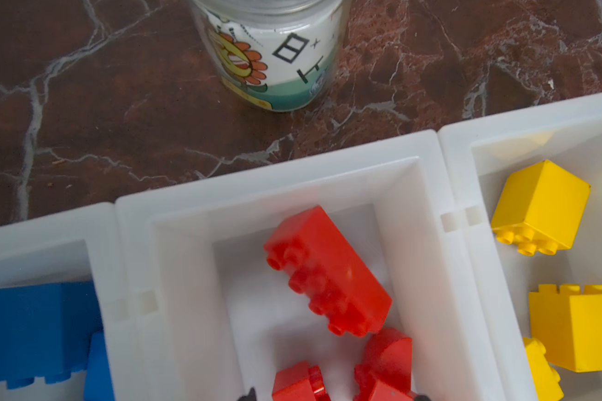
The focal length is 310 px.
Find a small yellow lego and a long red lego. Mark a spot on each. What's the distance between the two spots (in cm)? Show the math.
Small yellow lego: pixel (546, 377), depth ≈ 16.5 cm
Long red lego: pixel (309, 250), depth ≈ 13.4 cm
Difference in the image plane ≈ 13.9 cm
Depth difference = 16.5 - 13.4 = 3.1 cm
Straight-line distance = √(difference in the image plane² + depth difference²) = √(13.9² + 3.1²) = 14.2 cm
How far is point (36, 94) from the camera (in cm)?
18.2
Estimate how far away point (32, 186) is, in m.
0.177
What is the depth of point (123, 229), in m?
0.106
